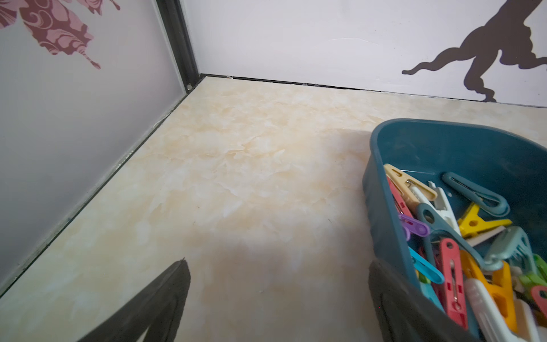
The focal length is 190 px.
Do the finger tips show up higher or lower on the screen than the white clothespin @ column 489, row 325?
higher
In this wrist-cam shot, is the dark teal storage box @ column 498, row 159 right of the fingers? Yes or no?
yes
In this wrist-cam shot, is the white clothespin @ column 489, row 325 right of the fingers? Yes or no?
yes
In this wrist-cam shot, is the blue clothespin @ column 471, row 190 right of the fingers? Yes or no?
yes
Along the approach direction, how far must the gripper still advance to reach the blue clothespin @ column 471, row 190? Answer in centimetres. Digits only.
11.0
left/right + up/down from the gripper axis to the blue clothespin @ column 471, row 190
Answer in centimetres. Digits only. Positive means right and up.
21.3, -2.8
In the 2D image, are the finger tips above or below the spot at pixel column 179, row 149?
below
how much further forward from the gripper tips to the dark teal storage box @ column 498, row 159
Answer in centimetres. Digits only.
11.3
